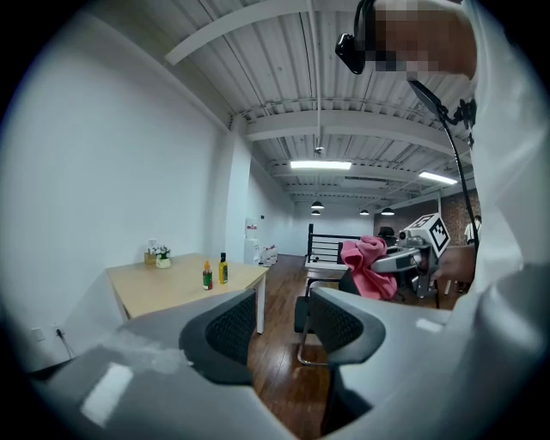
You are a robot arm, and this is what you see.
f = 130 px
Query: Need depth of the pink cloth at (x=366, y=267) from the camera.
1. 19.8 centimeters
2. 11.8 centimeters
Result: 1
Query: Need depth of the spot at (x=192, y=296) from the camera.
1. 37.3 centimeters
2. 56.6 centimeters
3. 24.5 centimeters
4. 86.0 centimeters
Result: 2
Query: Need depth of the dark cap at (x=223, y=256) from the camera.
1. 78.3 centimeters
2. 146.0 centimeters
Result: 1
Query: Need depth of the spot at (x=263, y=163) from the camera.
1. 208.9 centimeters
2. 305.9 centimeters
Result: 2
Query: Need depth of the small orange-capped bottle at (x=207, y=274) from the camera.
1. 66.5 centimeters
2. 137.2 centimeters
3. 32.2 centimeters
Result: 1
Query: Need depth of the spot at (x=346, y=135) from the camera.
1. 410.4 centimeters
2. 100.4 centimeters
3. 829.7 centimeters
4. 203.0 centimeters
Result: 4
